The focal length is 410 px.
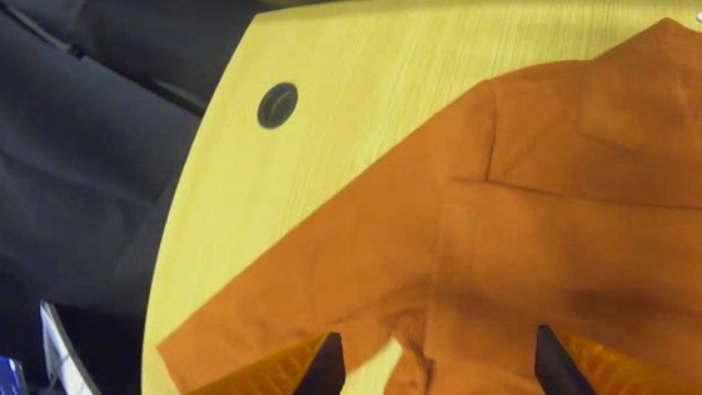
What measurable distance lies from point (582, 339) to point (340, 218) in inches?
8.63

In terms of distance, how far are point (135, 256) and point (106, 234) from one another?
104mm

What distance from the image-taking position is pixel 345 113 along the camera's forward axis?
35.4 centimetres

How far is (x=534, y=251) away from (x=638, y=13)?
0.734 ft

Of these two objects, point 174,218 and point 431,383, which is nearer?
point 431,383

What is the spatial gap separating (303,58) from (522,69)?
0.248 m

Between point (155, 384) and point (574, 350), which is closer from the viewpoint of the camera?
point (574, 350)

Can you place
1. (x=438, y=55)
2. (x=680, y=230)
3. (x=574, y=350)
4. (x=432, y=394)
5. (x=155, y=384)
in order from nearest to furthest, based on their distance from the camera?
(x=574, y=350) < (x=680, y=230) < (x=432, y=394) < (x=438, y=55) < (x=155, y=384)

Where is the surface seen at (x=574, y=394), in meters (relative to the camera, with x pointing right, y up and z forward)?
(0.060, -0.068, 0.090)

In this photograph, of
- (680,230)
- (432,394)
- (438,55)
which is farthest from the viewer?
(438,55)

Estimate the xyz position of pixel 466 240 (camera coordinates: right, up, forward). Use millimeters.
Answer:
(70, -31, 240)

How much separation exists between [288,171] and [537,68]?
0.794 ft

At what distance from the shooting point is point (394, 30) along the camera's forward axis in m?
0.348

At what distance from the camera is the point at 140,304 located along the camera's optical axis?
94.9 centimetres

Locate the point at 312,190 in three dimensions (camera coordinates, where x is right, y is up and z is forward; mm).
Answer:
(-34, 6, 353)

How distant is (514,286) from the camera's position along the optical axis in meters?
0.218

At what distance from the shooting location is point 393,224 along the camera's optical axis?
283 mm

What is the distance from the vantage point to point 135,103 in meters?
0.602

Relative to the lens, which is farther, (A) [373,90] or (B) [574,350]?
(A) [373,90]

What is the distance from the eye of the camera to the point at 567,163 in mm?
223

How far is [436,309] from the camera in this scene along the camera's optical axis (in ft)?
0.797

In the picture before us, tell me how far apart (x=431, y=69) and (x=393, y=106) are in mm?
48

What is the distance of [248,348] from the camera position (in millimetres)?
343
